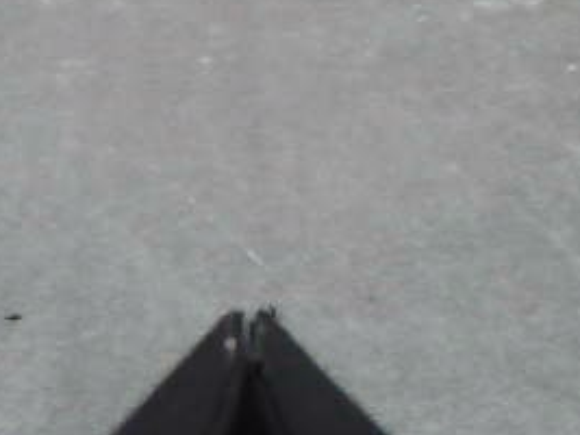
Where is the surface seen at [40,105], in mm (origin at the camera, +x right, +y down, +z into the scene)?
(-90, -40, 351)

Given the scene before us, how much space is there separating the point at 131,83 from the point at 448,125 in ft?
0.385

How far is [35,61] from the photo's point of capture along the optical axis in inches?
14.67

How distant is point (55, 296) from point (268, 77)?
5.17 inches

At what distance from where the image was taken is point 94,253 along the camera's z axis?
294mm

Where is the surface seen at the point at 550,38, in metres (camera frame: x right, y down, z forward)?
(0.105, -0.072, 0.398)

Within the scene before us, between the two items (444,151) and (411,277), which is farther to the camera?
(444,151)

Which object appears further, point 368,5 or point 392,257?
point 368,5

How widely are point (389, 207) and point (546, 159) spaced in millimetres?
61

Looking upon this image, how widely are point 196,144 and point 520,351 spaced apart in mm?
129

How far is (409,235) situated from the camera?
0.996 ft

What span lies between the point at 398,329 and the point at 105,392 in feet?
0.264

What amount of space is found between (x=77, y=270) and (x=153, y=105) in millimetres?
87

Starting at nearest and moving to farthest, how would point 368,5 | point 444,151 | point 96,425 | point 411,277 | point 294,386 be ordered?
point 294,386 < point 96,425 < point 411,277 < point 444,151 < point 368,5

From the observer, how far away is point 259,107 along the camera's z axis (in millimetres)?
354

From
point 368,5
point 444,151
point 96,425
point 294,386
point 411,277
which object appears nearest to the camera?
point 294,386

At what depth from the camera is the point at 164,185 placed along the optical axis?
31.8cm

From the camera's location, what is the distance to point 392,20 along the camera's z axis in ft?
1.331

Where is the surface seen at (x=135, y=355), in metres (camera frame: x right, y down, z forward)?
(-0.041, 0.037, 0.264)

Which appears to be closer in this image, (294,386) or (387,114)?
(294,386)

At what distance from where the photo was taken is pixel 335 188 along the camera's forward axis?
320 millimetres

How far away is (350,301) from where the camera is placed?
0.282 m

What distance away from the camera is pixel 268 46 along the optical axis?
1.267 feet
